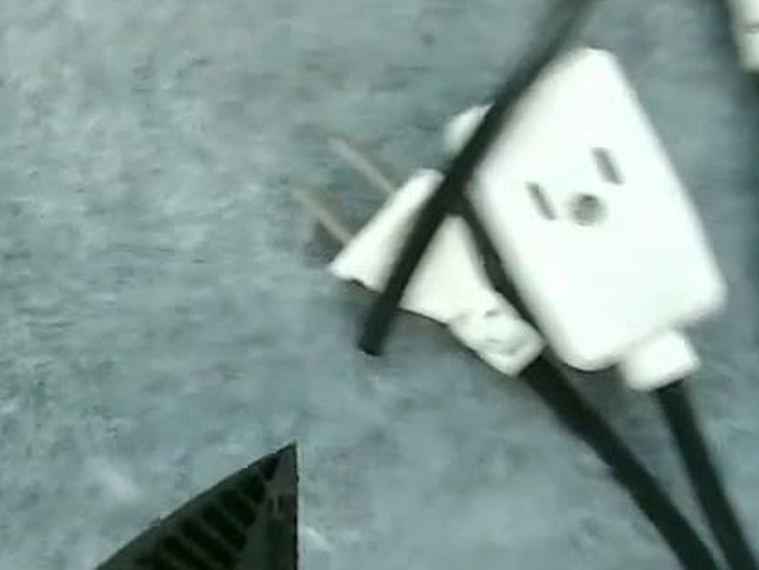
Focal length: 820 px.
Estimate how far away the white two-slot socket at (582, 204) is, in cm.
13.7
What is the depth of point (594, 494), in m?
0.156
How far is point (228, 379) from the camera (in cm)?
16.2
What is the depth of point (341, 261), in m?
0.150
